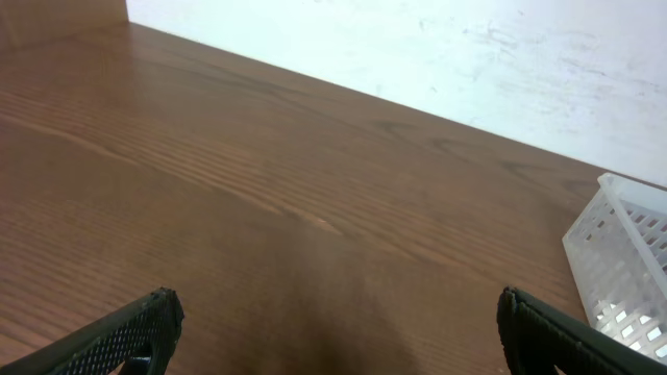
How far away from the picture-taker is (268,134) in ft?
1.447

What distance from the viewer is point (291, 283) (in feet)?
0.910

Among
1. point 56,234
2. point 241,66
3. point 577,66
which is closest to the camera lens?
point 56,234

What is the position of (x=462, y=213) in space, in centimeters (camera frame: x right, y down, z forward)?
(14.9, 2.9, 39.9)

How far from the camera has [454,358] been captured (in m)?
0.257

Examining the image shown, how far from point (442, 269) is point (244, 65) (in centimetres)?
48.0

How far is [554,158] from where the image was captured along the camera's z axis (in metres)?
0.567

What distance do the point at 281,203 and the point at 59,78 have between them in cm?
36.0

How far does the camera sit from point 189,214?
0.311 metres

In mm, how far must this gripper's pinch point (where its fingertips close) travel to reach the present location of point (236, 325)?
175

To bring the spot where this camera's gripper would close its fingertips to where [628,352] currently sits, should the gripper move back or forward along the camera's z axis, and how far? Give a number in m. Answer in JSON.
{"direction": "back", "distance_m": 0.035}

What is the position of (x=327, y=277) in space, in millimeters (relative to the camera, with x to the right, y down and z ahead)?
(-7, 77, 290)

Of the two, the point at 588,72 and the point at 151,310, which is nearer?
the point at 151,310

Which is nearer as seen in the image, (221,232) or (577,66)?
(221,232)

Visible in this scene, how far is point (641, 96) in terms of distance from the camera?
50.5cm

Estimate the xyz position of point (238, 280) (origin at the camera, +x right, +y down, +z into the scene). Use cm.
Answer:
(-7.8, 7.4, 27.0)

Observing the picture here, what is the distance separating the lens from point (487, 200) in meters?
0.429

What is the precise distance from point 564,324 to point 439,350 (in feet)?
0.703

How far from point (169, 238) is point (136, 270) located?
0.038m

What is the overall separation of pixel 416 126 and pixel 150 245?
42.0cm

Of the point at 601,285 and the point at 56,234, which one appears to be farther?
the point at 601,285

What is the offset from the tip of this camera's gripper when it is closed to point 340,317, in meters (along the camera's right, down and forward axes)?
(0.004, 0.067, 0.169)

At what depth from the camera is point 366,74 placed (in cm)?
58.8

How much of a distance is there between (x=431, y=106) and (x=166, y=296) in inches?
22.51

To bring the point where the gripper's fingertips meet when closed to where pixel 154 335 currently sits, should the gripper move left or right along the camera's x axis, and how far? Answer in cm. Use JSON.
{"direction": "left", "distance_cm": 4.4}

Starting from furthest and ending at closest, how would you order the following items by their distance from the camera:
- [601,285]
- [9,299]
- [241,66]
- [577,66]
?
[241,66] > [577,66] > [601,285] > [9,299]

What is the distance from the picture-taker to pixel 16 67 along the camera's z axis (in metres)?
0.442
